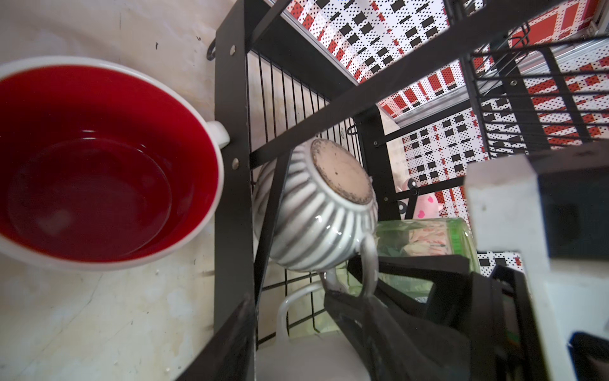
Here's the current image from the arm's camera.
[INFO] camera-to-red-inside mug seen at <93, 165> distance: 13.4 centimeters.
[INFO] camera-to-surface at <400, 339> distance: 6.9 centimeters.
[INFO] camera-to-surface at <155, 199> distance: 15.5 centimeters.
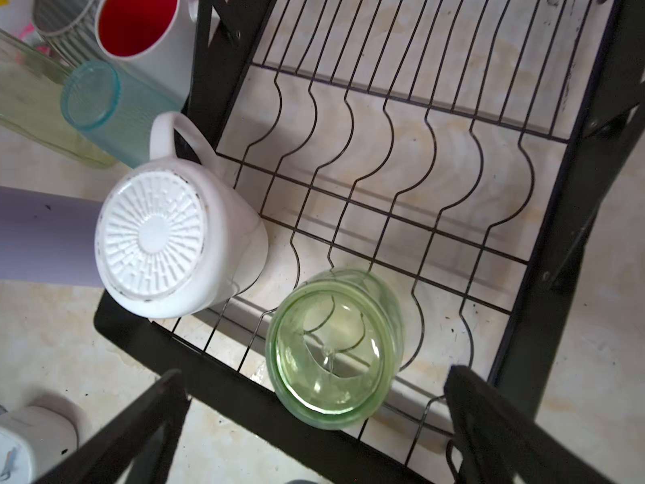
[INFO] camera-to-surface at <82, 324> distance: 29.2 centimeters.
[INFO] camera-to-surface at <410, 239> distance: 21.6 centimeters.
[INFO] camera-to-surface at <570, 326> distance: 21.1 centimeters.
